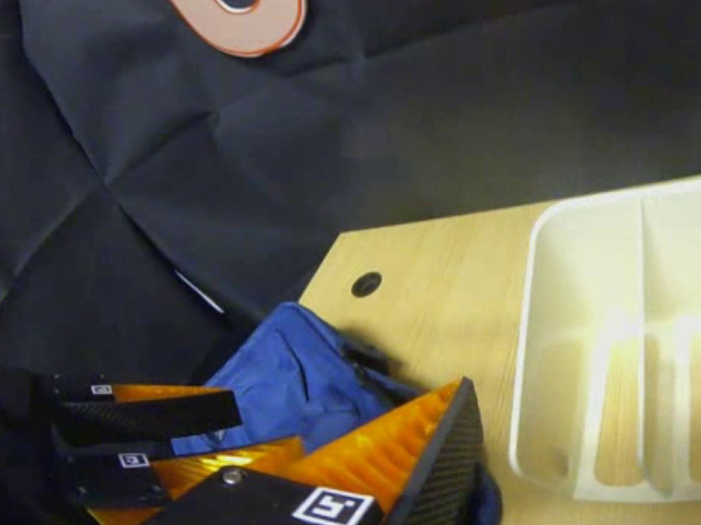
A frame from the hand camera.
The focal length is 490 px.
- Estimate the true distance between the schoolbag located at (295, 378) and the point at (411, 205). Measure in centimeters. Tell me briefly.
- About 38 cm, straight-line.
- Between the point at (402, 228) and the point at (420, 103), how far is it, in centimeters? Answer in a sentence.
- It's about 29 cm.
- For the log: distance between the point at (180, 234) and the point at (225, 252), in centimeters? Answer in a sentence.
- That's roughly 11 cm.
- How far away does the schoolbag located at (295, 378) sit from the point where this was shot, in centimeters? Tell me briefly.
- Maybe 54 cm.
